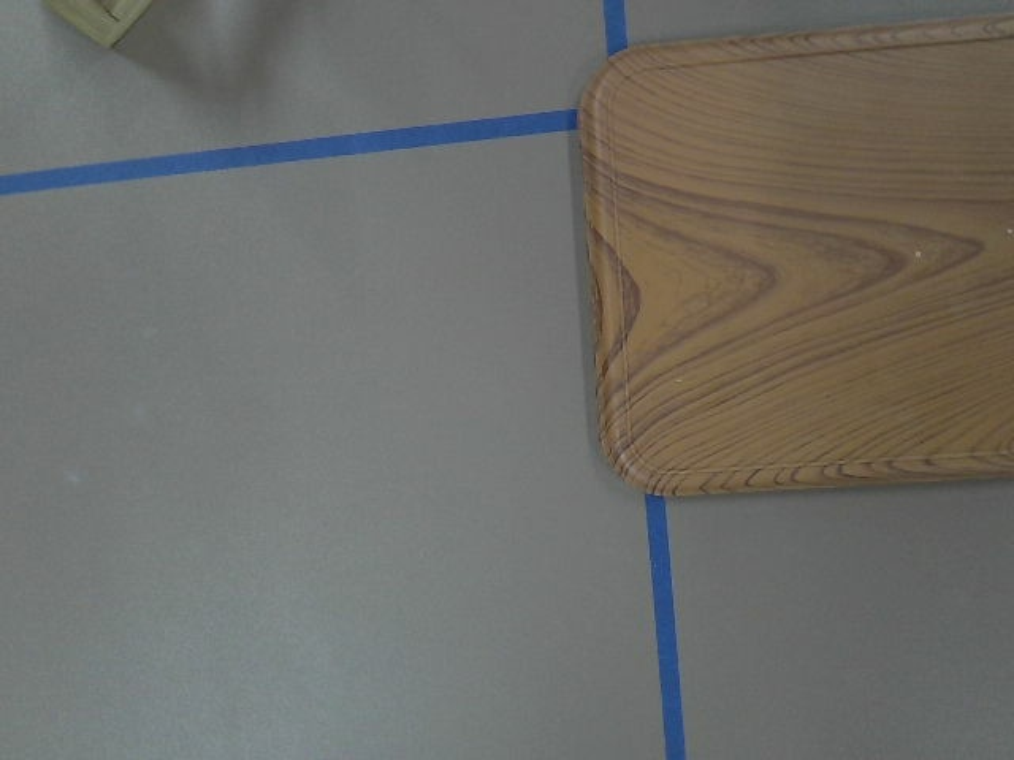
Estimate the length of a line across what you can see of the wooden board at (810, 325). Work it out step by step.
Actual size ≈ 21.4 cm
Opposite edges: (794, 36), (819, 486)
Apparent size = √((819 - 794)² + (486 - 36)²) = 451 px
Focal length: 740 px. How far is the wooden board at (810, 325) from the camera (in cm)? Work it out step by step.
Distance = focal length × actual size / apparent size = 740 × 21.4 / 451 = 35.1 cm
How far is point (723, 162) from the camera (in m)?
0.351
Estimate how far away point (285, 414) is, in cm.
38.5
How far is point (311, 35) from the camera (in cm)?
37.3
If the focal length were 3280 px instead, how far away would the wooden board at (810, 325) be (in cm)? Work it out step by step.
Distance = focal length × actual size / apparent size = 3280 × 21.4 / 451 = 155.6 cm
